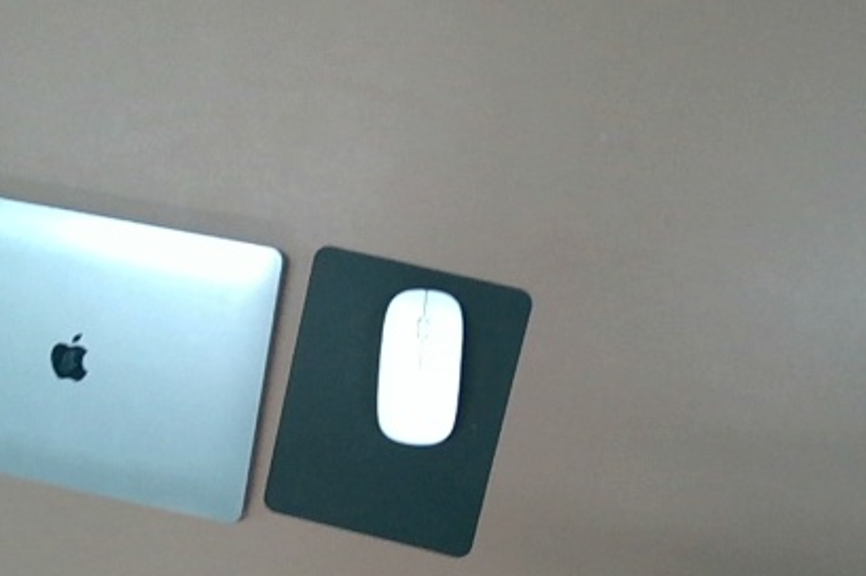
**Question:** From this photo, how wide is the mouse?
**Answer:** The mouse measures 5.8 cm across.

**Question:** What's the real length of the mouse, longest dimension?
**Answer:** The physical length of the mouse comes to roughly 11.5 cm.

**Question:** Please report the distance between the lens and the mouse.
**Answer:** The photo places the mouse at a depth of 58.8 cm.

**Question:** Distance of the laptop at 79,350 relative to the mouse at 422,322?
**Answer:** From the mouse at 422,322 to the laptop at 79,350 it is 26.2 cm.

